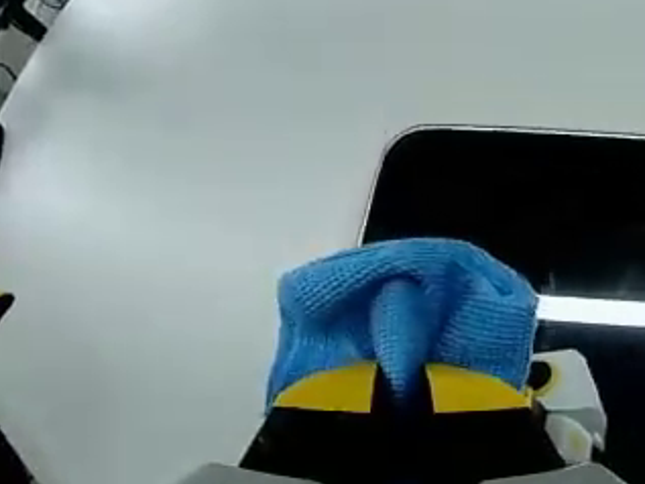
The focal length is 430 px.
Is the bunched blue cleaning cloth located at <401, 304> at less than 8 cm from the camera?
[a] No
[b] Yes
a

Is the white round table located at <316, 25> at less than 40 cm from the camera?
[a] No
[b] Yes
b

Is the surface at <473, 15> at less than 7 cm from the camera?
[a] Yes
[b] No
b

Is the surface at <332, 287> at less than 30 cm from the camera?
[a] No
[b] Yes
b

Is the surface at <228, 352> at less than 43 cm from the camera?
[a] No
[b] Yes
b

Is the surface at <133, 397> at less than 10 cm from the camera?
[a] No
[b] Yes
a

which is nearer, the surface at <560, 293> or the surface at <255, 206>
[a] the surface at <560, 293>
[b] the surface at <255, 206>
a

